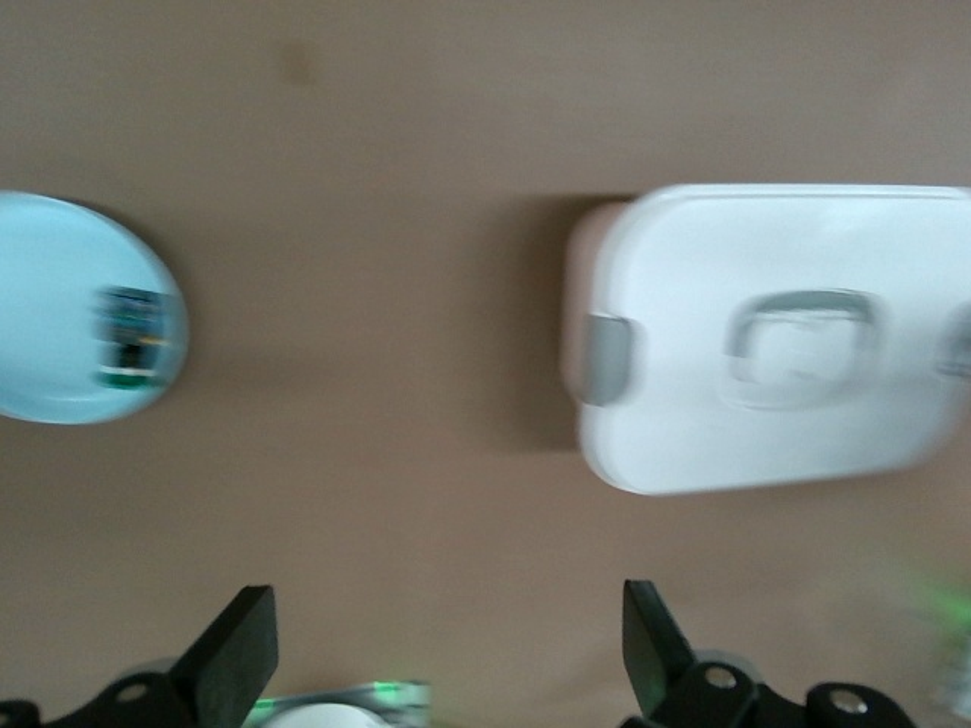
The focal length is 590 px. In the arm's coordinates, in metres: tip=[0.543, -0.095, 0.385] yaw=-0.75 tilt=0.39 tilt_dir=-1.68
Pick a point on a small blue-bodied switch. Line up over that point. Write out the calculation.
Small blue-bodied switch: pixel (131, 332)
Spot straight below the gripper: (369, 276)
Offset right in the picture ≈ -0.190 m
Offset up in the picture ≈ -0.024 m
Picture right, in the arm's axes = (cos(yaw), sin(yaw)) = (cos(-0.75), sin(-0.75)) = (0.732, -0.682)
Picture up, in the arm's axes = (-sin(yaw), cos(yaw)) = (0.682, 0.732)
Move = offset right · picture right + offset up · picture up = -0.190 · (0.732, -0.682) + (-0.024) · (0.682, 0.732) = (-0.155, 0.112) m
New position = tip + move = (0.543, -0.095) + (-0.155, 0.112) = (0.388, 0.017) m
Distance to move = √((-0.155)² + 0.112²) = 0.191 m
Already lined up (within 0.02 m)? 0.191 ≥ 0.02, so no
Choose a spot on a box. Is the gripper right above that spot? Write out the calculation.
Box: pixel (765, 355)
Spot straight below the gripper: (369, 276)
Offset right in the picture ≈ 0.279 m
Offset up in the picture ≈ -0.045 m
Picture right, in the arm's axes = (cos(yaw), sin(yaw)) = (cos(-0.75), sin(-0.75)) = (0.732, -0.682)
Picture up, in the arm's axes = (-sin(yaw), cos(yaw)) = (0.682, 0.732)
Move = offset right · picture right + offset up · picture up = 0.279 · (0.732, -0.682) + (-0.045) · (0.682, 0.732) = (0.174, -0.223) m
New position = tip + move = (0.543, -0.095) + (0.174, -0.223) = (0.717, -0.318) m
Distance to move = √(0.174² + (-0.223)²) = 0.283 m
Lined up (within 0.02 m)? 0.283 ≥ 0.02, so no
